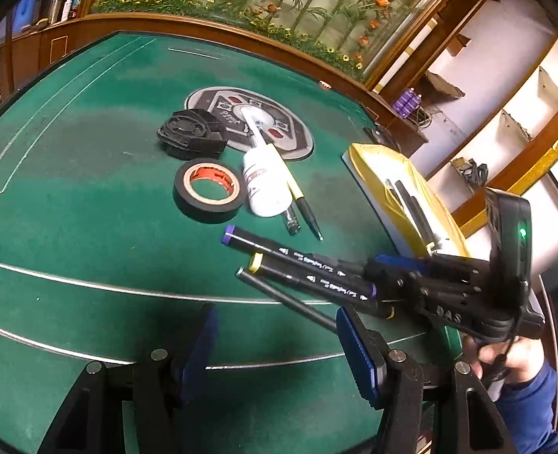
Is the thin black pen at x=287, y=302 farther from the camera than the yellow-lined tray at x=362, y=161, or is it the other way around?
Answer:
the yellow-lined tray
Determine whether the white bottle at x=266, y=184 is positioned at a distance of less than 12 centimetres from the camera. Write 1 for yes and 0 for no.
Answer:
0
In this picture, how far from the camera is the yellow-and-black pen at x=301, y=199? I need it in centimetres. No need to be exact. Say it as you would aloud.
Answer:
twenty-three centimetres
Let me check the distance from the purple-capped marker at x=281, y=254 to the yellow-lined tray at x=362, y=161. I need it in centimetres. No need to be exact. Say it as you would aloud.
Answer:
twenty-one centimetres
